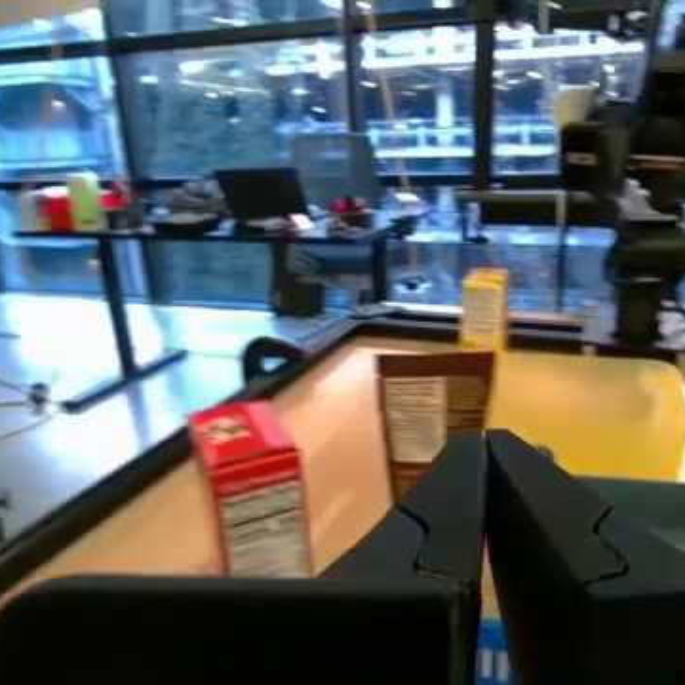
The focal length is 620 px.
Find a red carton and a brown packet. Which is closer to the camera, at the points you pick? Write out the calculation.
Red carton: pixel (246, 450), depth ≈ 28.4 cm
Brown packet: pixel (436, 387), depth ≈ 40.5 cm
Compare the depths: 28.4 < 40.5
Closer to the camera: red carton
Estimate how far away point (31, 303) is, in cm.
409.8
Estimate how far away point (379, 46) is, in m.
3.254
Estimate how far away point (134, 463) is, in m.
0.491
